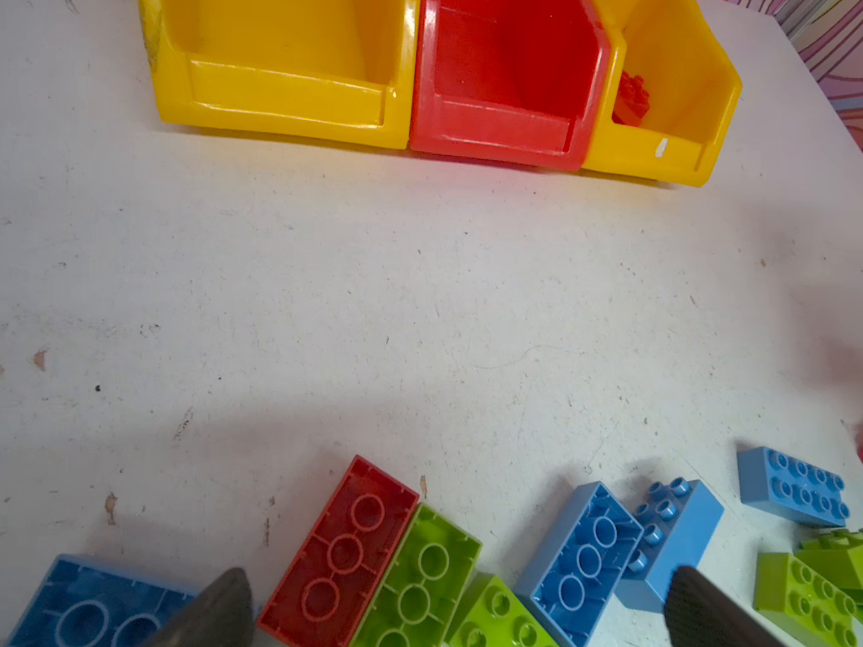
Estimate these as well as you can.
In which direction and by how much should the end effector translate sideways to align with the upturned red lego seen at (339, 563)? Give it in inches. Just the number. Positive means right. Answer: -1.8
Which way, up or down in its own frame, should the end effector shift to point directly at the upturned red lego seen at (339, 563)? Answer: down
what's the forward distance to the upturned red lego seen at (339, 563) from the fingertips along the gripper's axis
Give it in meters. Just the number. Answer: 0.054
